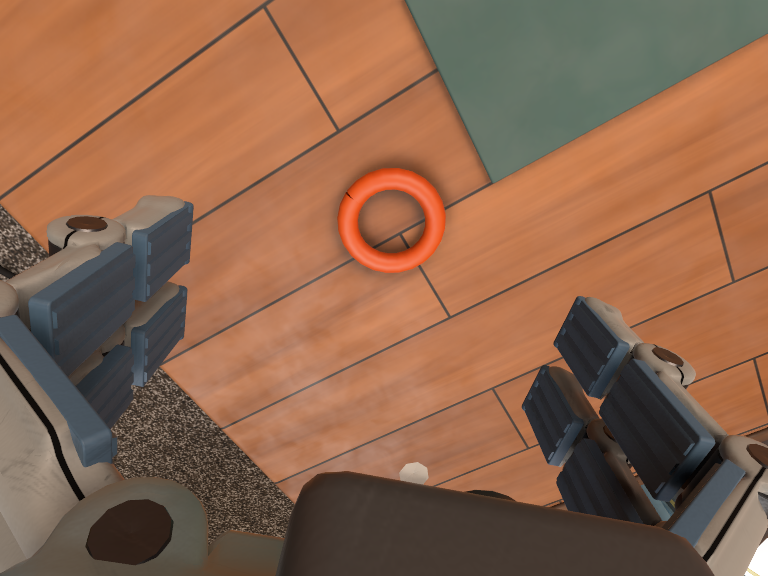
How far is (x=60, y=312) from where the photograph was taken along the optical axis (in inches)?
3.13

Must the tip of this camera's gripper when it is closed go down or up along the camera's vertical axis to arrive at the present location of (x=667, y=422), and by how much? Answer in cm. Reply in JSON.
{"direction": "down", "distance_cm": 2.0}

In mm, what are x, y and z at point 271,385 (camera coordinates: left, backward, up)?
(107, -431, -92)

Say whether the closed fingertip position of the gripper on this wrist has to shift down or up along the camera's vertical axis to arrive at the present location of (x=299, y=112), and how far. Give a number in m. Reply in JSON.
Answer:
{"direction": "up", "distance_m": 0.134}

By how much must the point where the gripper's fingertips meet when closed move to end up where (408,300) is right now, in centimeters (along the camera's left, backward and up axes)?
(-2.4, -24.2, -0.2)

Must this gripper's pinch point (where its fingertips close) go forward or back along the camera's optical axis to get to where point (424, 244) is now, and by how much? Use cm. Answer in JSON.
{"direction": "forward", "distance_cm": 20.3}

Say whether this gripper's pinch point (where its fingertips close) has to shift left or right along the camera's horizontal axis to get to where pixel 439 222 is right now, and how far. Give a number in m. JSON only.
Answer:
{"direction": "right", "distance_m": 0.044}

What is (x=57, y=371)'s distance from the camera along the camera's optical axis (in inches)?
2.54

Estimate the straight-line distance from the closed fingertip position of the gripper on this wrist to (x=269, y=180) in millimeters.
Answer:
231

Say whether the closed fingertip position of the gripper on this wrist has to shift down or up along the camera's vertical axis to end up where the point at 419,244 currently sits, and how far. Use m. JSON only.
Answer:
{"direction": "up", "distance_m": 0.043}

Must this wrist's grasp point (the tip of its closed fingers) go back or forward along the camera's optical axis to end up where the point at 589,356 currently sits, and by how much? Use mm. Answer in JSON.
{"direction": "back", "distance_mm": 18}

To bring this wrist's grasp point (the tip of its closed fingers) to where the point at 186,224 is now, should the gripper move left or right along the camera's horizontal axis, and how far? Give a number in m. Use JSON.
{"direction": "left", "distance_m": 0.053}

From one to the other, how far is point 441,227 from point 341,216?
7.6cm

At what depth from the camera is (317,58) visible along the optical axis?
0.31m

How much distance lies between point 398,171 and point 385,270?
0.08 metres

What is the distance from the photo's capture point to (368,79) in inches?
12.37

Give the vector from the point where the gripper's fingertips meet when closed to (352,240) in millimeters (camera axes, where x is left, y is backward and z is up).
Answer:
(22, -201, 45)

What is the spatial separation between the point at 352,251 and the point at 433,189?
78 millimetres

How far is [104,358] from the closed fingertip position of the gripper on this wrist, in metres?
0.08

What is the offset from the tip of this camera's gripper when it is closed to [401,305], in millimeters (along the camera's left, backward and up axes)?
(-18, -244, -6)
